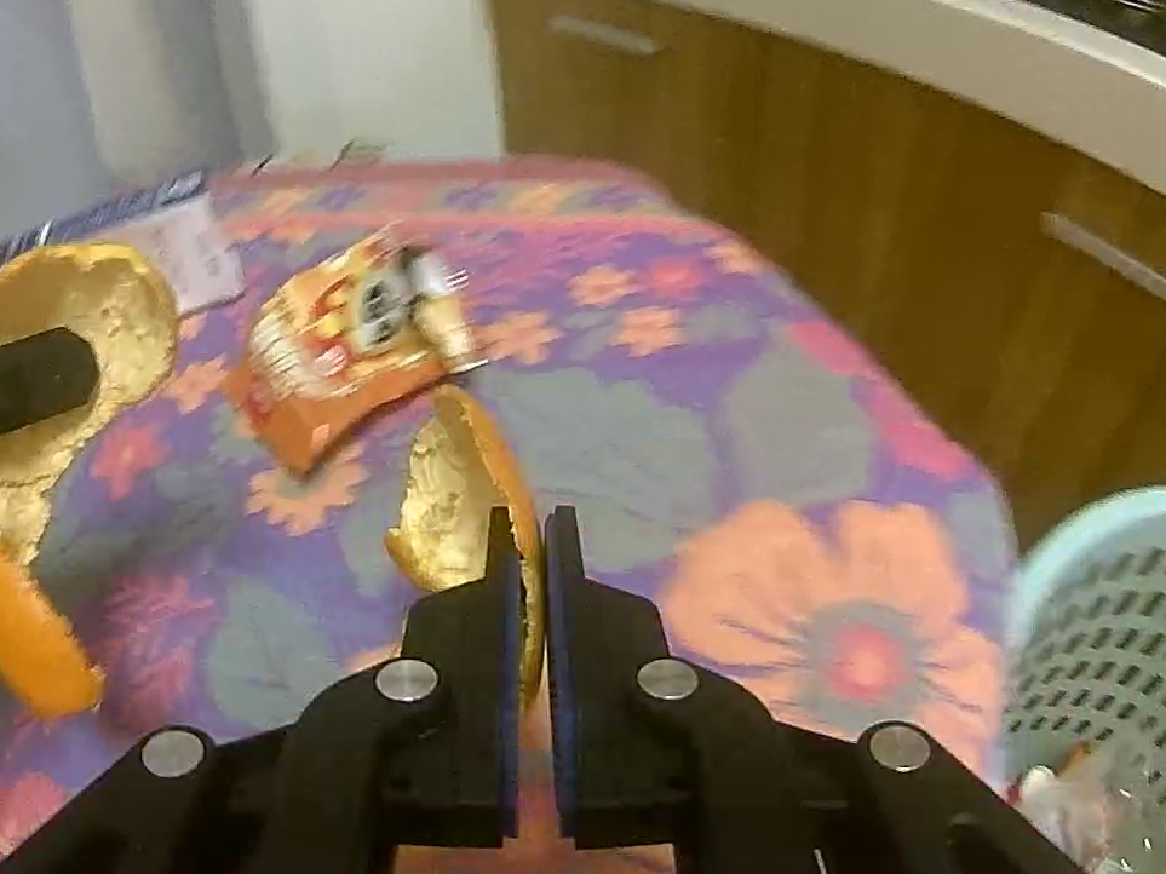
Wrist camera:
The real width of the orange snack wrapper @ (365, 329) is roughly 10 centimeters.
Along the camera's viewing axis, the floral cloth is 22 centimeters out.
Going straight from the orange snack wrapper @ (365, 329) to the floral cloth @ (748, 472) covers 15 centimeters.
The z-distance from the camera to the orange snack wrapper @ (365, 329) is 27 centimeters.
